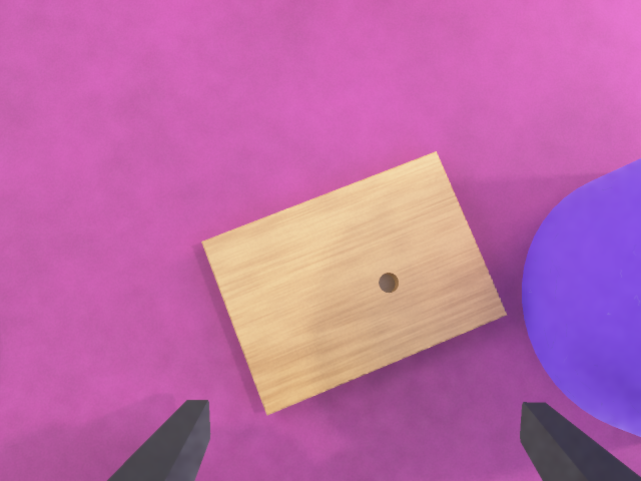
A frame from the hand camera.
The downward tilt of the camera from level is 82°.
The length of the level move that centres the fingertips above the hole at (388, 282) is 0.04 m.
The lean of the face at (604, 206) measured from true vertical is 0°.
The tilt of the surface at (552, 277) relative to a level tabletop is 89°.
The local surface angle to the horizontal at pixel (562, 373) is 89°.
